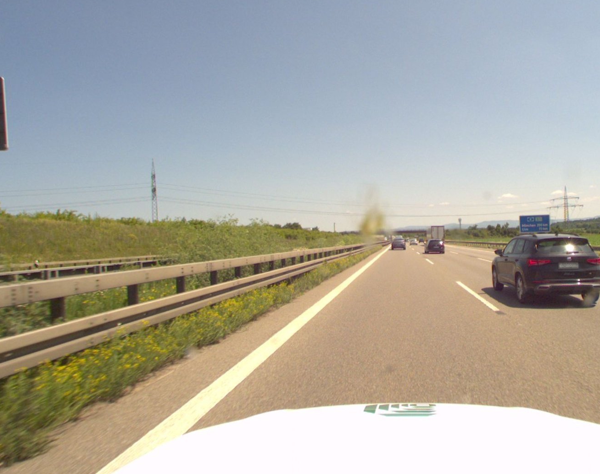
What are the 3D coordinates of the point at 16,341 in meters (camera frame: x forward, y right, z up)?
(4.34, -2.28, -0.86)

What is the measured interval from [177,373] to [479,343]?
153 inches

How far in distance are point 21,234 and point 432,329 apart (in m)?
42.6

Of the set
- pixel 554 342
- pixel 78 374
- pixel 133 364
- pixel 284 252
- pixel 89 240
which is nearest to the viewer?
pixel 78 374

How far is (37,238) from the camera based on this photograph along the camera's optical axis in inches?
1705

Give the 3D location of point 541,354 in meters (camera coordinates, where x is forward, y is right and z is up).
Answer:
(5.06, 3.05, -1.47)

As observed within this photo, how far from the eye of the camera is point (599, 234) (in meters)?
7.86

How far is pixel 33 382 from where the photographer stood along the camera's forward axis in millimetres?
4297

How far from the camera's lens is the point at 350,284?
14.6 metres

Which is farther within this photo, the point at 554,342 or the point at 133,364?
the point at 554,342

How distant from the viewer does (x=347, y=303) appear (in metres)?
10.4

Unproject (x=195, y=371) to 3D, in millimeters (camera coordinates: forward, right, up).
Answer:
(5443, -1104, -1520)

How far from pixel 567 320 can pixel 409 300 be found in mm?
3864

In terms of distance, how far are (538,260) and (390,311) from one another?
123 inches

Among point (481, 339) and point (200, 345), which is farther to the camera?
point (200, 345)

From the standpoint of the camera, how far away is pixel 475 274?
17180 mm

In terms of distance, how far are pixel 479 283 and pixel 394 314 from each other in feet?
20.5

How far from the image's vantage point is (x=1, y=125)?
2074 cm

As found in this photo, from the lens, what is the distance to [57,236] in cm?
4592

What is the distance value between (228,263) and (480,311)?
205 inches

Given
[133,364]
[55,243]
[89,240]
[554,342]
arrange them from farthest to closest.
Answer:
[89,240] > [55,243] > [554,342] > [133,364]

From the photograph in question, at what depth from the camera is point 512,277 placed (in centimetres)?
979

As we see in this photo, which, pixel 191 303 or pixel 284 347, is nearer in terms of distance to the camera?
pixel 284 347
